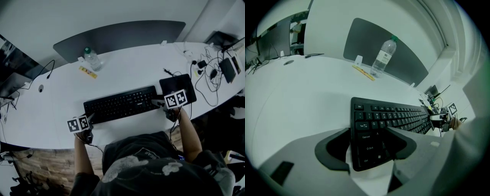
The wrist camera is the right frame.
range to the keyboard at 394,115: 5.5 inches
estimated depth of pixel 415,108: 8.0 inches
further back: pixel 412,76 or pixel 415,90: pixel 415,90
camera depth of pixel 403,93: 12.7 inches
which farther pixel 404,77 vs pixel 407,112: pixel 404,77
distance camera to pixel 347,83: 7.4 inches
